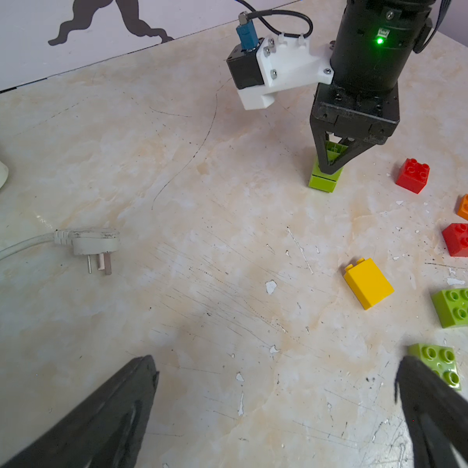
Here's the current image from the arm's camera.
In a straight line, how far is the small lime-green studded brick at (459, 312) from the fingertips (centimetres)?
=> 23.6 centimetres
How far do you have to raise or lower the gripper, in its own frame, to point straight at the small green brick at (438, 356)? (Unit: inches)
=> 4.5 inches down
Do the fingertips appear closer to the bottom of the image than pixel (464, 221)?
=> yes
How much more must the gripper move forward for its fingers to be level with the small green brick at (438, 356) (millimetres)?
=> 93 millimetres
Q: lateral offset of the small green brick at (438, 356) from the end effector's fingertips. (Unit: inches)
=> 5.8 inches to the right
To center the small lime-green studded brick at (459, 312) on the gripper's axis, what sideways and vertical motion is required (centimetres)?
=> 17.9 centimetres to the right, then 9.4 centimetres down
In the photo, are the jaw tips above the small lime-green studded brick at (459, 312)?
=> no
